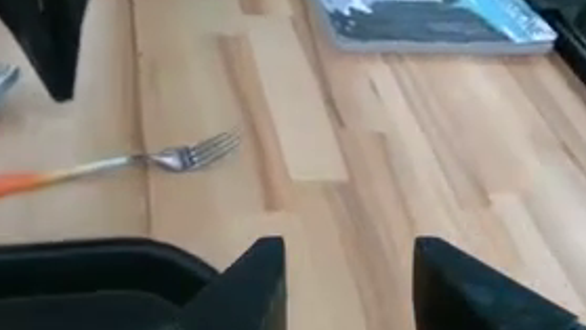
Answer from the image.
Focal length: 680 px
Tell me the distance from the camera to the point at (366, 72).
564 millimetres
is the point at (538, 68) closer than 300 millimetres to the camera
no
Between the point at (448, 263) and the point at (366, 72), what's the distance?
481 millimetres
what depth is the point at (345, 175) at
471 millimetres
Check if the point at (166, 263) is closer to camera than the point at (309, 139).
yes
